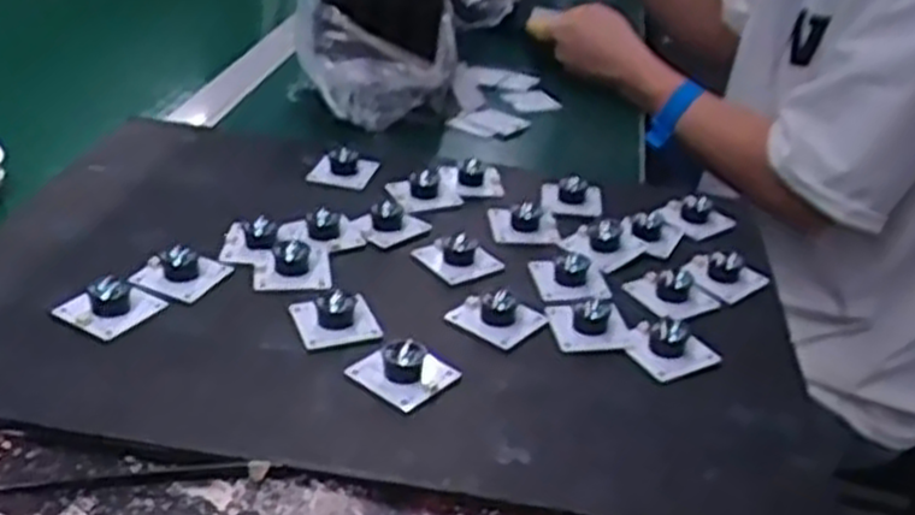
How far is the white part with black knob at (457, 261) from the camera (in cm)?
59.3
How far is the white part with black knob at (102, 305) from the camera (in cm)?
51.6
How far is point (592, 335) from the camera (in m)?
0.531
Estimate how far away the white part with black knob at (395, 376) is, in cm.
48.6
